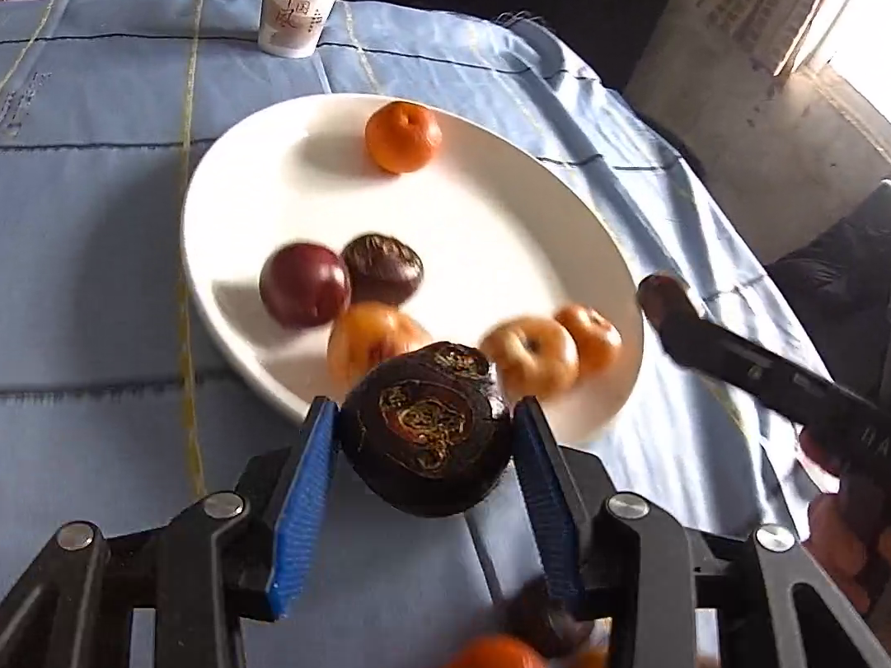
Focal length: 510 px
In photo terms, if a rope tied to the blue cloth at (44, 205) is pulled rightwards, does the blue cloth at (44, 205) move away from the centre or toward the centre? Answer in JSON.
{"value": "toward the centre"}
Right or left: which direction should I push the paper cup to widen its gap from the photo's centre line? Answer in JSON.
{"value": "left"}
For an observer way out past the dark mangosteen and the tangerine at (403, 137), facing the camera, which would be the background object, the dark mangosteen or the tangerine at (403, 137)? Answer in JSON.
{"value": "the dark mangosteen"}
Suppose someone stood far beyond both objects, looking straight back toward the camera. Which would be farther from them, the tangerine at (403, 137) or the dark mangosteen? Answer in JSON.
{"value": "the dark mangosteen"}
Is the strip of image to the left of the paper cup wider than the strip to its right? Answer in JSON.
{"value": "no"}
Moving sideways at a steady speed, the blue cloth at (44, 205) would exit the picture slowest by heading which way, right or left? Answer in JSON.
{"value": "right"}
